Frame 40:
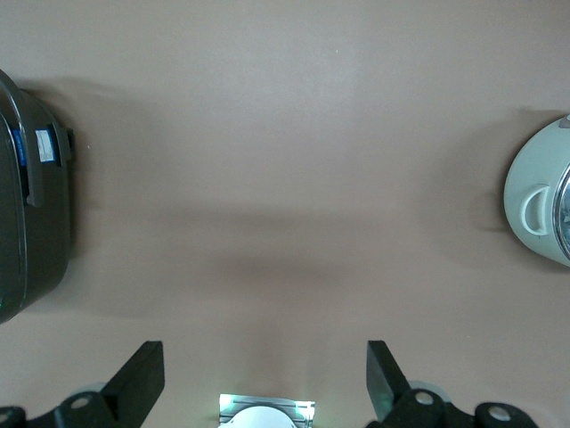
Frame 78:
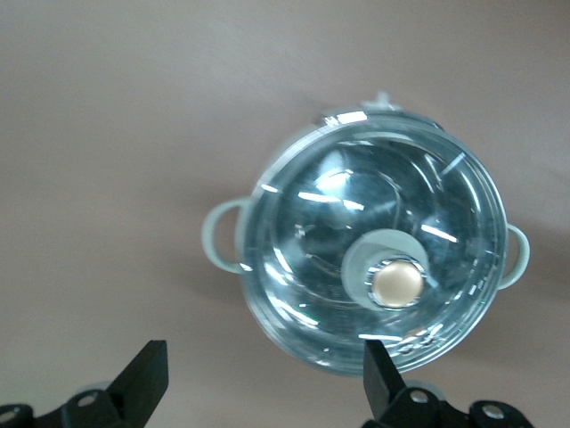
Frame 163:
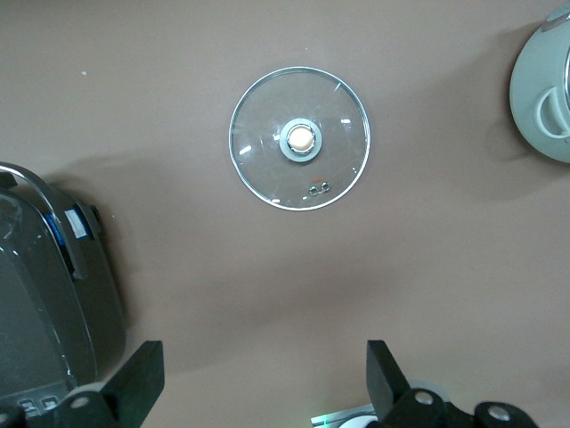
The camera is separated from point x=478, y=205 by 60.6 centimetres.
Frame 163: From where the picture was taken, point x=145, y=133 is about 58.9 centimetres away.
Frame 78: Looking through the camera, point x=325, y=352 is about 32.4 centimetres away.
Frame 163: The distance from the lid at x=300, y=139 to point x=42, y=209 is 37.8 centimetres.
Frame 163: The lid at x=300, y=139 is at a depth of 53.8 centimetres.
